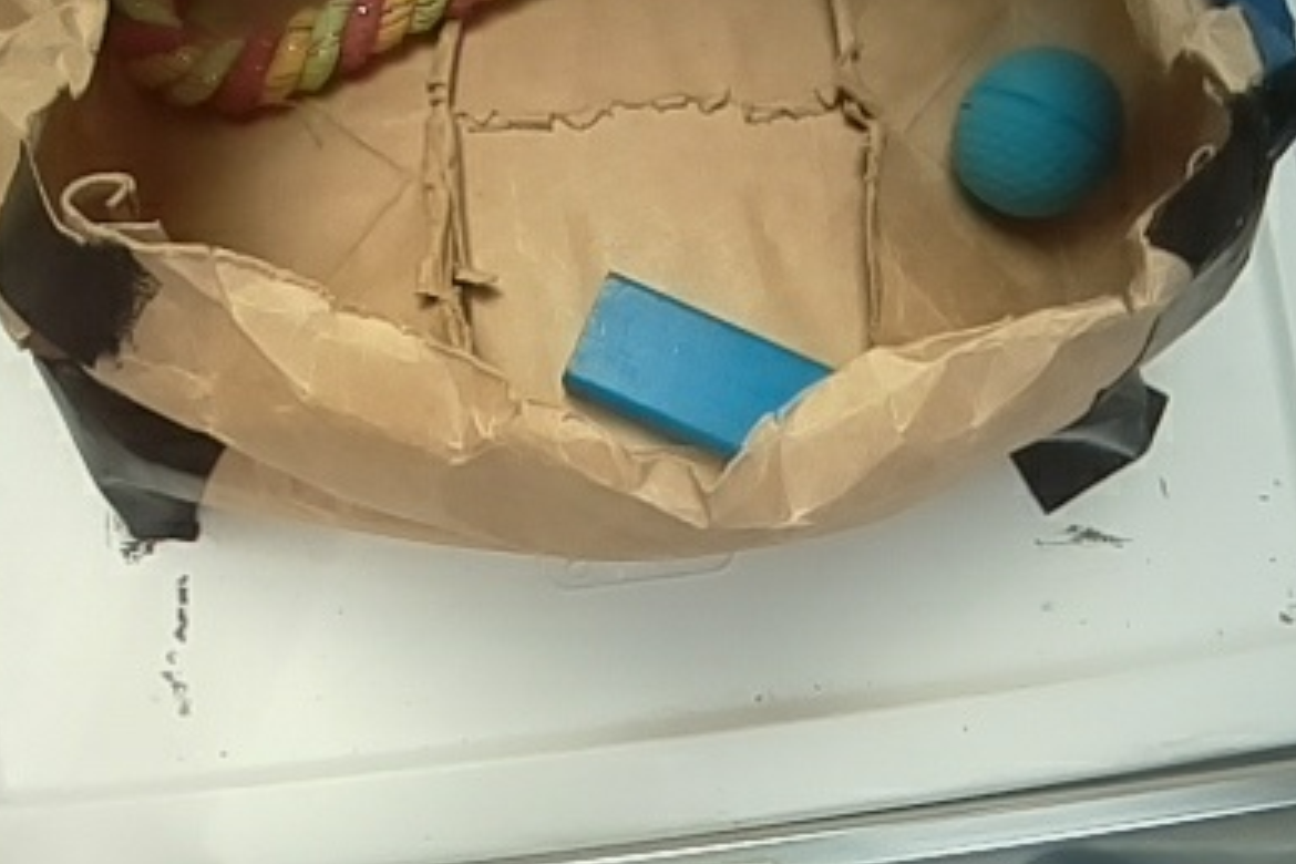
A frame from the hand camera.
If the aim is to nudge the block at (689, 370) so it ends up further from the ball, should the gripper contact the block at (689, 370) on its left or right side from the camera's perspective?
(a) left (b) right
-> b
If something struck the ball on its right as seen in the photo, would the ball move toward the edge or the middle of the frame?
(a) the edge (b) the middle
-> b
